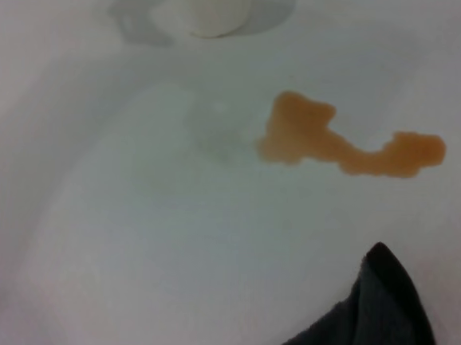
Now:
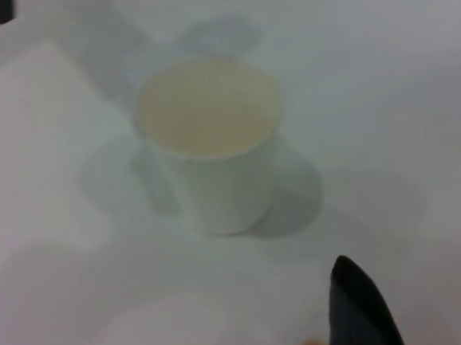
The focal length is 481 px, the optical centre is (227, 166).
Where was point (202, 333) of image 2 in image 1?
[204, 98]
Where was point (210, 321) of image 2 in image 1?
[209, 90]
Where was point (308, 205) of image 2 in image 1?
[284, 8]
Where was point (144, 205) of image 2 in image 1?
[149, 25]
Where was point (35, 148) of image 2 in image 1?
out of view
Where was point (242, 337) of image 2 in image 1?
[235, 96]
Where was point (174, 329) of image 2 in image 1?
[182, 98]
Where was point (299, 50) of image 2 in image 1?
out of view
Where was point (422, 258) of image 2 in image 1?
[376, 30]
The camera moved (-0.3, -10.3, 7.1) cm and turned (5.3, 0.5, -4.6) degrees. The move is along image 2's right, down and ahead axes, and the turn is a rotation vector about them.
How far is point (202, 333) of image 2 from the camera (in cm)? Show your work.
In image 1: (204, 98)
Lens distortion: small
Corrected for the turn = (204, 98) rotated by (-5.3, -0.5, 4.6) degrees = (204, 141)
Parallax in y = 141 - 333 = -192 px
Pixels from centre = 141 - 166 = -25 px
Depth = (focal length * move down - pixels from centre * move ahead) / parallax = (481 * (-10.3) - (-25) * 7.1) / (-192) = (-4954.3 - (-177.5)) / (-192) = -4776.8 / (-192) = 24.9 cm
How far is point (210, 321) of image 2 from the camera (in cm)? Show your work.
In image 1: (209, 90)
Lens distortion: small
Corrected for the turn = (209, 90) rotated by (-5.3, -0.5, 4.6) degrees = (209, 134)
Parallax in y = 134 - 321 = -187 px
Pixels from centre = 134 - 166 = -32 px
Depth = (focal length * move down - pixels from centre * move ahead) / parallax = (481 * (-10.3) - (-32) * 7.1) / (-187) = (-4954.3 - (-227.2)) / (-187) = -4727.1 / (-187) = 25.3 cm
